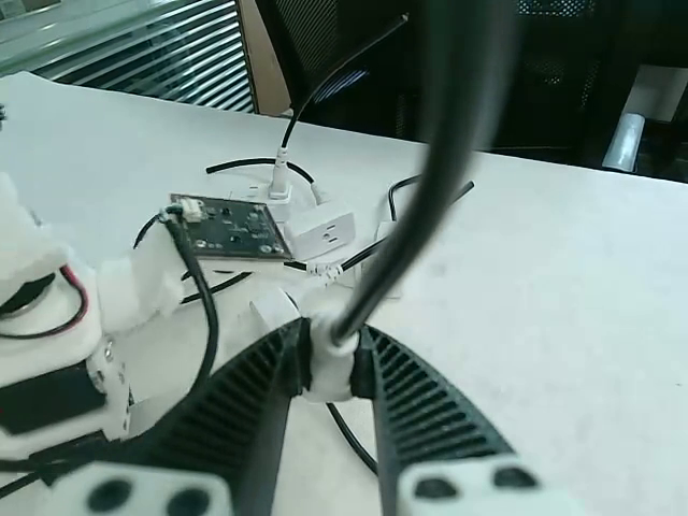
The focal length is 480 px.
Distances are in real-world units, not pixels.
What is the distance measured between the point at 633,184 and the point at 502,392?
252mm

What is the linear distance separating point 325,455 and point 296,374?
0.430 feet

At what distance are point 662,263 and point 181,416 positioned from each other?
0.346m

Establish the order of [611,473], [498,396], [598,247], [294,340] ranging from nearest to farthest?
[294,340], [611,473], [498,396], [598,247]

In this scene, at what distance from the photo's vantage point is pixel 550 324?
0.973ft

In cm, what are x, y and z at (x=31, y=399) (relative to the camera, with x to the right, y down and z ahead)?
(-10.3, 4.5, 15.5)

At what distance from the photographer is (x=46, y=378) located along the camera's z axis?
0.154m

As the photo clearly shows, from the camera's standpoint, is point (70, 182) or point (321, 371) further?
point (70, 182)

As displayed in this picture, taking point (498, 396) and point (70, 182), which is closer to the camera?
point (498, 396)

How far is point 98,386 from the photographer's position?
0.533 feet

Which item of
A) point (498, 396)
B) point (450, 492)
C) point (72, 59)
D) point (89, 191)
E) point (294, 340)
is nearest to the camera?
point (450, 492)

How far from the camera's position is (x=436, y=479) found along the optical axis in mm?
78

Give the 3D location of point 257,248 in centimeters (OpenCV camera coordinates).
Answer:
(-3.4, -0.3, 17.0)

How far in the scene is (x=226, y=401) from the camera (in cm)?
9.8

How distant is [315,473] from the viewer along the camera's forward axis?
0.757 feet

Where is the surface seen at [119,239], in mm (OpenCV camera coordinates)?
(-178, -14, 370)

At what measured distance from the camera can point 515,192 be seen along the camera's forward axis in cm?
40.4

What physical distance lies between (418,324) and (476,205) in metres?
0.138

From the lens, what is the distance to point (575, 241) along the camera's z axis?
35.5 cm

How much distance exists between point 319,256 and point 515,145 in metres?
0.366

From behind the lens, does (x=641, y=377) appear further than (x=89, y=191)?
No

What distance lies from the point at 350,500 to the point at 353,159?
30.6cm

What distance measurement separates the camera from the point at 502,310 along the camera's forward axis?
30.5cm
